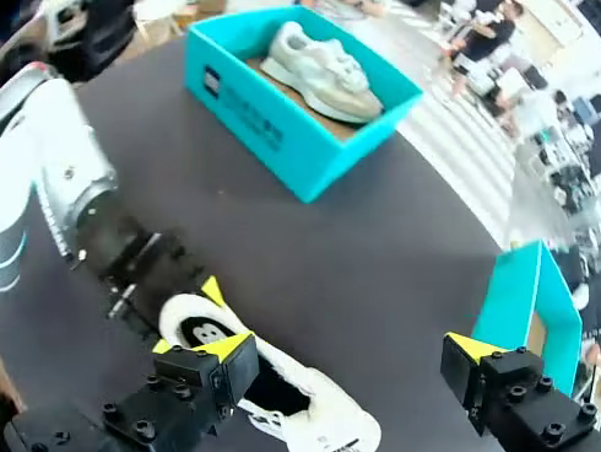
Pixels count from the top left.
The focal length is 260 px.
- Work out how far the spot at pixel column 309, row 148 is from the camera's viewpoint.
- The depth is 12.8 in.
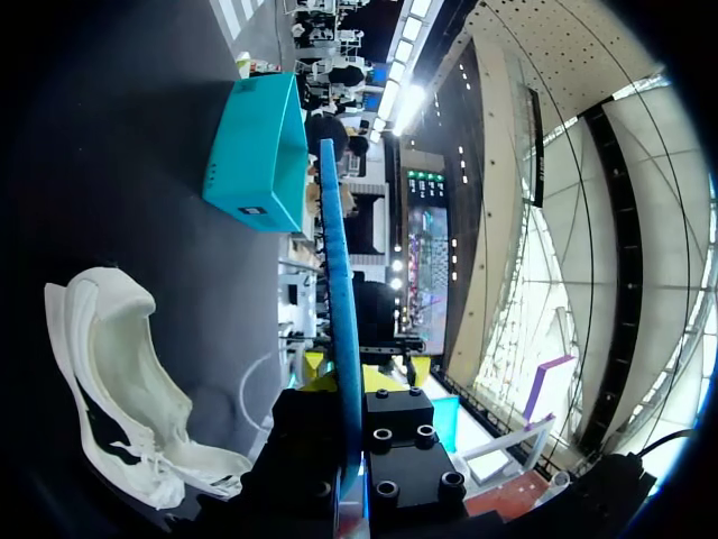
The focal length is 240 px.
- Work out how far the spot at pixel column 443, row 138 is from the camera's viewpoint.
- The depth is 248.8 in.
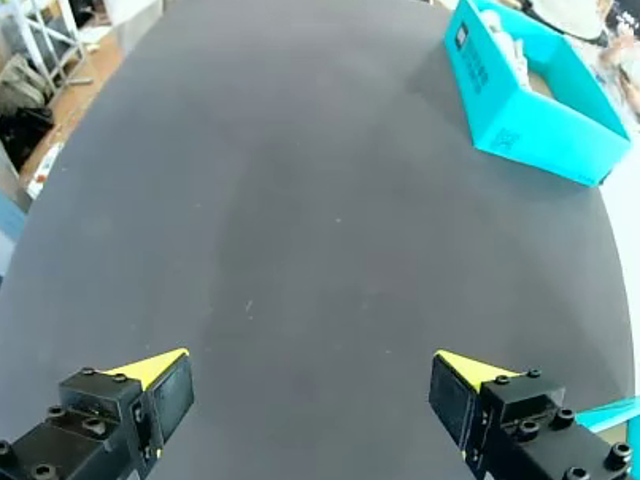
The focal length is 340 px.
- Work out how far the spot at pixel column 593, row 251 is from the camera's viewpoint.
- The depth is 17.0 in.
